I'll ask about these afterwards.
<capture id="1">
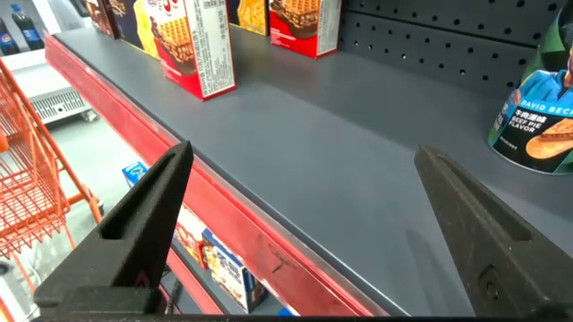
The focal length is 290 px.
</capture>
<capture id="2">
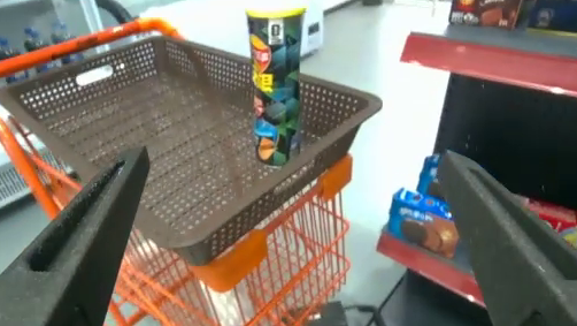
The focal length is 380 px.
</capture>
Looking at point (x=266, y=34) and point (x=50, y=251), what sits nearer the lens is point (x=50, y=251).
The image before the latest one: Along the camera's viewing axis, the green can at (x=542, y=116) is 0.227 meters out.
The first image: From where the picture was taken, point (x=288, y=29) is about 0.445 meters away.
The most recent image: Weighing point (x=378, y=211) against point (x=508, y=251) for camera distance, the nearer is point (x=508, y=251).
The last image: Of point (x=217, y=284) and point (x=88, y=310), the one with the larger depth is point (x=217, y=284).
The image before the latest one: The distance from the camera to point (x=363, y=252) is 0.197 meters.
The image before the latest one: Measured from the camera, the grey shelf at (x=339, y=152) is 0.271 meters away.
